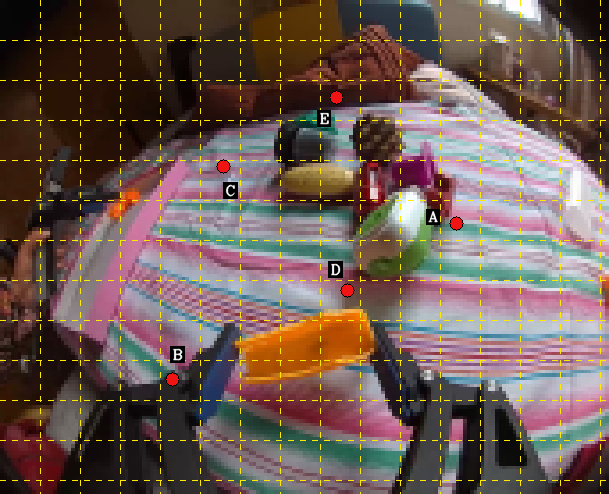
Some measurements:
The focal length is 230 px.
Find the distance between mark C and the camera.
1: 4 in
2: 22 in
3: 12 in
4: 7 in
3
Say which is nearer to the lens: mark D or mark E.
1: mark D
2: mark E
1
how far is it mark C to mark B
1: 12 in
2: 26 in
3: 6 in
1
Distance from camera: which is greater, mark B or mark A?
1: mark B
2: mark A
2
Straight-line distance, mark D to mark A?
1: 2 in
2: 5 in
2
